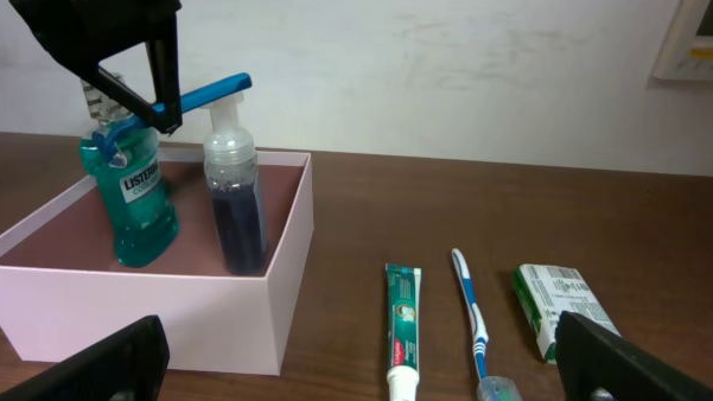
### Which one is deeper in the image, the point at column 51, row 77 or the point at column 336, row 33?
the point at column 51, row 77

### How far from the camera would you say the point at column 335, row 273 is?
377 mm

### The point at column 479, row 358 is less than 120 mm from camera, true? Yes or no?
no

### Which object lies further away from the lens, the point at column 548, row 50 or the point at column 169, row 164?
the point at column 548, row 50

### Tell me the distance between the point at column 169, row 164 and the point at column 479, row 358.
347 mm

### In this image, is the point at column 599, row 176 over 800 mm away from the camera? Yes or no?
no

